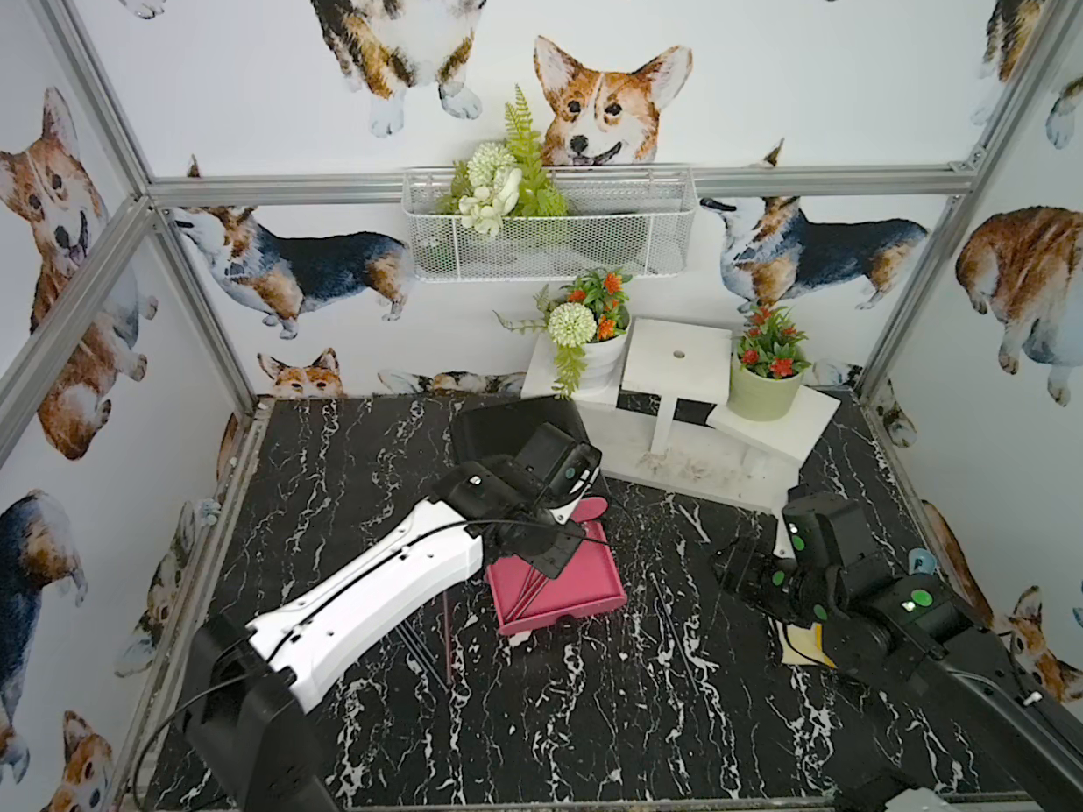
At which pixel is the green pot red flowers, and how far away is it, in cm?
(768, 363), 91.1 cm
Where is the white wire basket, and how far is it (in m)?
(613, 211), 0.956 m
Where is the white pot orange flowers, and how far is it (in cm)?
(585, 322), 88.2 cm
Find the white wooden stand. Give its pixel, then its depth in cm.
(669, 422), 107.6 cm
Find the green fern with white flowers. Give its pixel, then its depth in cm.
(506, 179), 79.7 cm
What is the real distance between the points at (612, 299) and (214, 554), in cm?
74.0
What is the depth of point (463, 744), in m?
0.84
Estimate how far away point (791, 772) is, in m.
0.82
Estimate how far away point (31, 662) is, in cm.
71.8
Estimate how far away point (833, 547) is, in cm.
58.2
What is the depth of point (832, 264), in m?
1.08
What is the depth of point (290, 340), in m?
1.17
